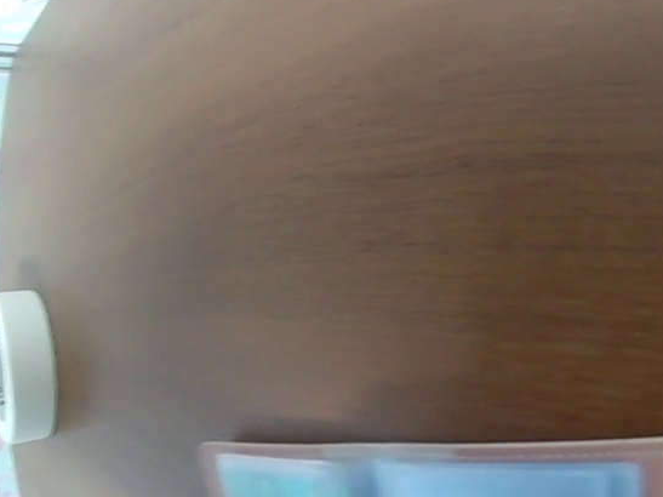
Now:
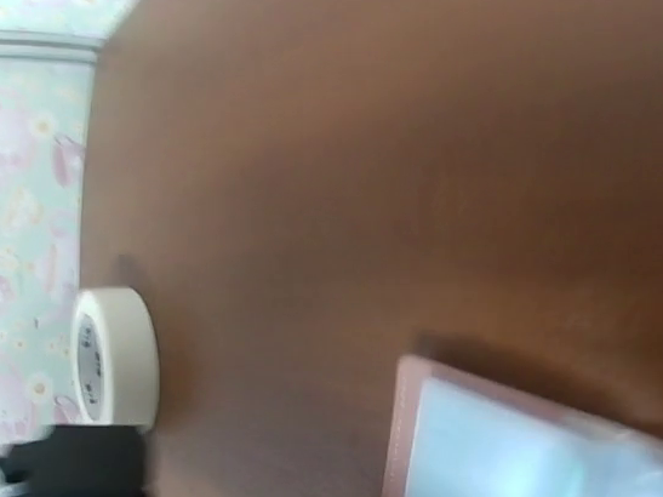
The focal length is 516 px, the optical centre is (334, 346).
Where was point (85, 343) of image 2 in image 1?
out of view
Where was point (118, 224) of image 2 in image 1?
[24, 229]
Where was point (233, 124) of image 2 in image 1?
[110, 124]
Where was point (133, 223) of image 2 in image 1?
[35, 227]
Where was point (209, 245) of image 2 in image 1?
[90, 244]
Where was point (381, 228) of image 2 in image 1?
[222, 217]
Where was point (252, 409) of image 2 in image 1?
[130, 404]
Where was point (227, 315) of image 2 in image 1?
[105, 313]
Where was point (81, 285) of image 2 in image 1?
out of view
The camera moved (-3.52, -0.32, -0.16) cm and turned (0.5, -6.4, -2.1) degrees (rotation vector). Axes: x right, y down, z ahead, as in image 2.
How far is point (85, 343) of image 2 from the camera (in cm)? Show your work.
Same point in image 1: out of view, so can't triangulate
Depth ≈ 37.5 cm
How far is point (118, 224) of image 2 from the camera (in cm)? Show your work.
Same point in image 1: (24, 229)
Lens distortion: too large to triangulate
Depth ≈ 38.8 cm
